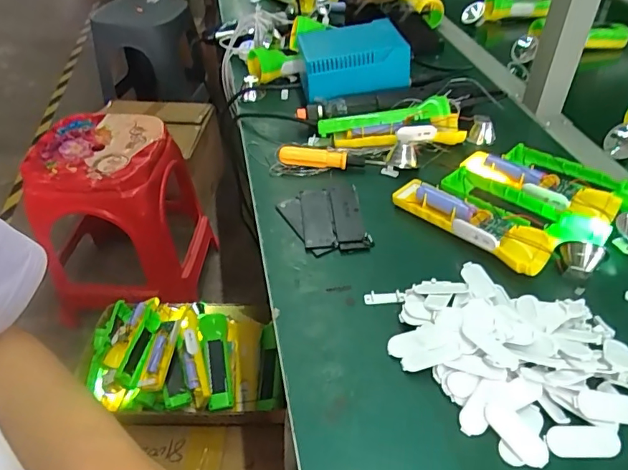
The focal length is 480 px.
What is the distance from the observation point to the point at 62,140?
47.41 inches

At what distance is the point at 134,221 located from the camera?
1129 millimetres

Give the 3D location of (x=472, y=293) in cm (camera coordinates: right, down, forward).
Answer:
(14.0, 5.2, 42.4)

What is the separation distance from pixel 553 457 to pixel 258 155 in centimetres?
45.1

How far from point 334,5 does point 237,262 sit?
940mm

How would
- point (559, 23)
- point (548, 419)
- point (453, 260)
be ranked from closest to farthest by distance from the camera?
point (548, 419)
point (453, 260)
point (559, 23)

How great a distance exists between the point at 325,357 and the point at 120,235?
1.372m

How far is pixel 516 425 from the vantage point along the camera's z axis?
34.1 cm

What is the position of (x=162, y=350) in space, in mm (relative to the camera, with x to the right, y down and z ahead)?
(-262, 200, 830)

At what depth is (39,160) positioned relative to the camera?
1.142 m

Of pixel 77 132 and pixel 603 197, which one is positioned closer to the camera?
pixel 603 197

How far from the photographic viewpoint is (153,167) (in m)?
1.174

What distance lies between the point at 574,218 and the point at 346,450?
12.54 inches

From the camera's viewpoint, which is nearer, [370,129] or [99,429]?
[99,429]

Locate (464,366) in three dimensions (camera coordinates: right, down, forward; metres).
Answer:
(0.115, 0.101, 0.367)

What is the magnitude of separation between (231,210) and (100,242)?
0.455 meters

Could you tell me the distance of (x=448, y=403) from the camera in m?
0.360

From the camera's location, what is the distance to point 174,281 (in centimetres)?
127.7

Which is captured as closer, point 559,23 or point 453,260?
point 453,260

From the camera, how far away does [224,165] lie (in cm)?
165.0

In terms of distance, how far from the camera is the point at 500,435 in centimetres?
33.8

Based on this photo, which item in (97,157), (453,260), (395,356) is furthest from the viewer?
(97,157)

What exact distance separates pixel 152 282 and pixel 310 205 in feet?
2.804
